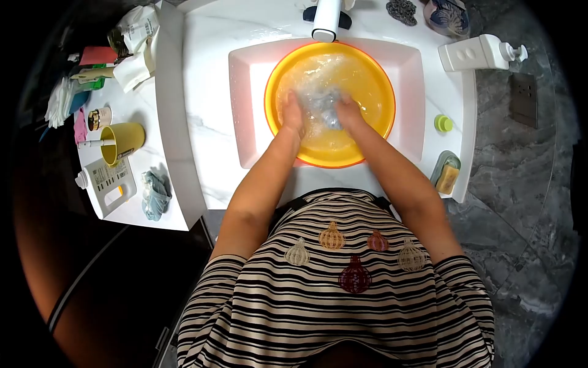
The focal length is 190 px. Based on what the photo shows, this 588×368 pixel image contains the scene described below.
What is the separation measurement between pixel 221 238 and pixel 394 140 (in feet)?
1.86

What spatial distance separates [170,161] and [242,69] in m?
0.31

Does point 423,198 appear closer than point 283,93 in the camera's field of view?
Yes

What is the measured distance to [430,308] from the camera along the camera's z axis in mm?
125

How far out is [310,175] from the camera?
1.586ft

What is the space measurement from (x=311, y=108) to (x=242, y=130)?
0.19m

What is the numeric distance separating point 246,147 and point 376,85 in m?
0.39

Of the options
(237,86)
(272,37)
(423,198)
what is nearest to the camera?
(423,198)

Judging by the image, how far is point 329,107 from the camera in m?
0.45

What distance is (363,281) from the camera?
0.19 m

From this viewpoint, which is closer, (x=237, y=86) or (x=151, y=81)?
(x=151, y=81)

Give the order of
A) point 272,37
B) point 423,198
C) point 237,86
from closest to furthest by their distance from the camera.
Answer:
point 423,198, point 272,37, point 237,86

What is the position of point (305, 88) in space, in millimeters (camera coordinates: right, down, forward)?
(14, -257, 442)

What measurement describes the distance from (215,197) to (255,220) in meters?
0.27

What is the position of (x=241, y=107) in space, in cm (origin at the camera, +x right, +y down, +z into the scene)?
(-16.1, -21.9, 46.6)

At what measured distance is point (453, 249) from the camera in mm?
183

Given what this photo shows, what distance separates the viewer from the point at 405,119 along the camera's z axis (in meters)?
0.47

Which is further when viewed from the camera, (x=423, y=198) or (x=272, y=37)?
(x=272, y=37)

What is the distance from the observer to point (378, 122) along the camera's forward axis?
17.61 inches

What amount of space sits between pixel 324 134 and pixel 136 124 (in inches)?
20.37

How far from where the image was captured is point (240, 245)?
0.844 ft

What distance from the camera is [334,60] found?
15.76 inches

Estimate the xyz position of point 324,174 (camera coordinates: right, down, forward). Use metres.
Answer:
(0.063, -0.034, 0.481)
